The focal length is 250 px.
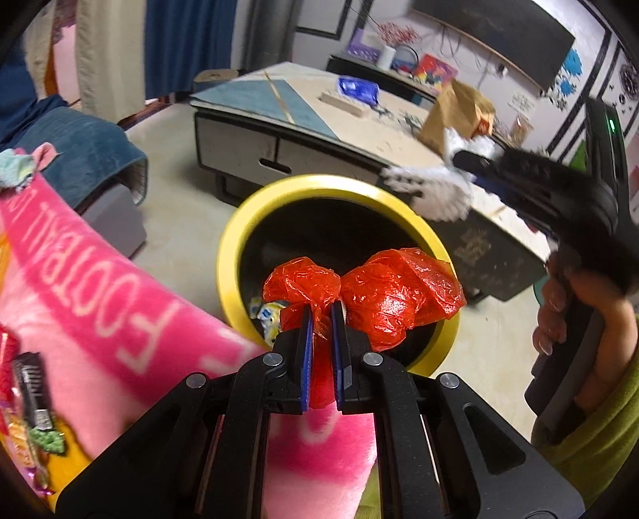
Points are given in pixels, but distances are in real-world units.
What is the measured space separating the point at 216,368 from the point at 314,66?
237.4cm

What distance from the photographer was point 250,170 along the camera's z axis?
2.406ft

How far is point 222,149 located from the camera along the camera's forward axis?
691 millimetres

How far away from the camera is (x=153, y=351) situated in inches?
4.51

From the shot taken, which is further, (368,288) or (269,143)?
(269,143)

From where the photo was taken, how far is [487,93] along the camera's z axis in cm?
131.7

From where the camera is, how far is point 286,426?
0.111 metres

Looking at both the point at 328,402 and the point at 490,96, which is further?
the point at 490,96

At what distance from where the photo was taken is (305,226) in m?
0.347

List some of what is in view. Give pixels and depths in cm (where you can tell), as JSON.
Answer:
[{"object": "crumpled red plastic bag", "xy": [384, 296], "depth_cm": 13.1}, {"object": "yellow-rimmed bin", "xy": [236, 239], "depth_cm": 23.3}, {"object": "foam net", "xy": [435, 191]}, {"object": "pink towel", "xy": [100, 287]}]

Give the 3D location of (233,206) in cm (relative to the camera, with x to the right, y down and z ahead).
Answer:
(-33.8, -18.9, 91.9)

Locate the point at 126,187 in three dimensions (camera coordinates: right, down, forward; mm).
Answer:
(-539, -187, 514)

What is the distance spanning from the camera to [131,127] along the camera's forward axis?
110.8 centimetres

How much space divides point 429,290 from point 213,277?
725mm

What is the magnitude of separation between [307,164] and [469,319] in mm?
867

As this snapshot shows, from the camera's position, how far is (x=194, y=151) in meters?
1.074

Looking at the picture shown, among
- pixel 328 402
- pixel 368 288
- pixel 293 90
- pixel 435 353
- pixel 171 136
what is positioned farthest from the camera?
pixel 171 136

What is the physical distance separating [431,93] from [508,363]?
5.622ft
